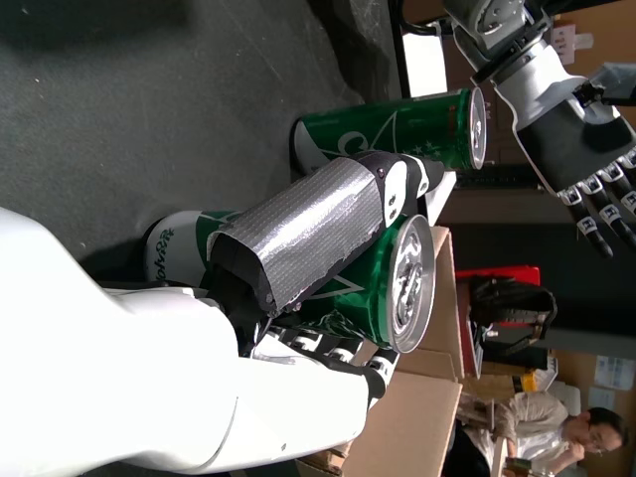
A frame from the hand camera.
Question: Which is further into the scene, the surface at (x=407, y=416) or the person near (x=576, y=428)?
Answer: the person near (x=576, y=428)

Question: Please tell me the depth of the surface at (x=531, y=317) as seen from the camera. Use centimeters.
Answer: 161.8 centimeters

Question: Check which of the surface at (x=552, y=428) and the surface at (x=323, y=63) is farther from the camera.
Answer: the surface at (x=552, y=428)

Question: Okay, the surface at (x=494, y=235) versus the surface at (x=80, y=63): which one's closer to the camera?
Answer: the surface at (x=80, y=63)

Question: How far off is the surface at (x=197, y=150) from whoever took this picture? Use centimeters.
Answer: 21.7 centimeters

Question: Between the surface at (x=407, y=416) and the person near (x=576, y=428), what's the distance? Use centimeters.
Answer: 218.4 centimeters

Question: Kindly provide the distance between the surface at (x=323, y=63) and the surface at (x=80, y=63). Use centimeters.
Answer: 20.7 centimeters

